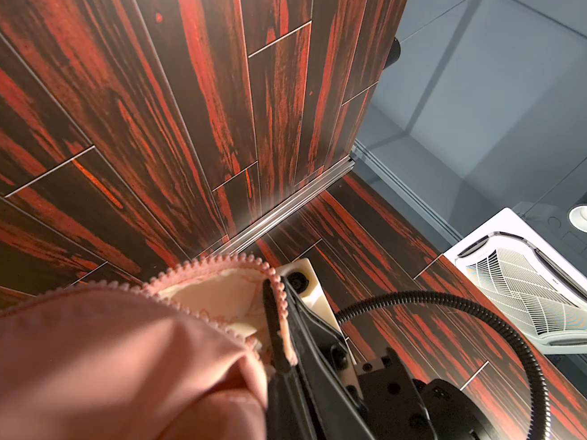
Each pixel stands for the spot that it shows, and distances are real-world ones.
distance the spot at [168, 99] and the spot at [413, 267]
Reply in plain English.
It comes to 72.1 cm.

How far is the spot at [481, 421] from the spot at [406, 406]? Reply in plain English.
About 10.1 cm apart.

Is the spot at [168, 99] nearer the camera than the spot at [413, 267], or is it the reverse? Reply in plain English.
Looks like the spot at [168, 99].

